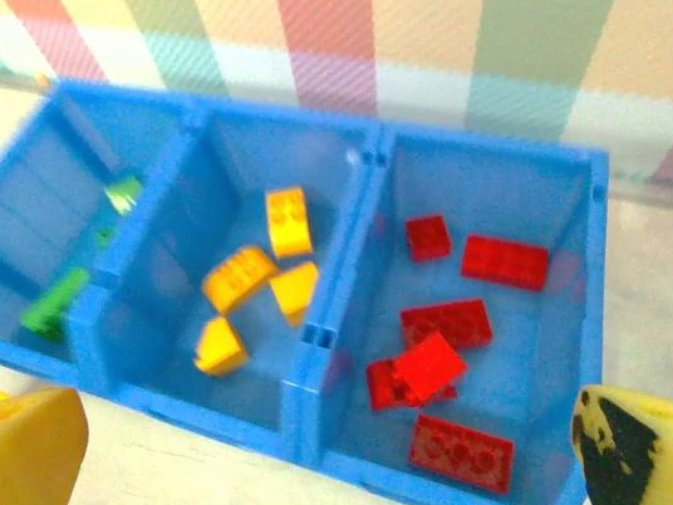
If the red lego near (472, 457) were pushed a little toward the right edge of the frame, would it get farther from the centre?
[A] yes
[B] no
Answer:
A
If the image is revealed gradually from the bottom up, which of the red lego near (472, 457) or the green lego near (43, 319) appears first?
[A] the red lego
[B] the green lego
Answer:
A
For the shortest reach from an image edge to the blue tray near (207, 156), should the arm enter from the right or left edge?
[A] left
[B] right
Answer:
A
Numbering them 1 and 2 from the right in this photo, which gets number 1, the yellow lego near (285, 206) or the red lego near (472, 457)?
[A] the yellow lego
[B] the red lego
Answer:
B
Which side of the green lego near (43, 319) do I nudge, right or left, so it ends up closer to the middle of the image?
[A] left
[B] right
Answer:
A
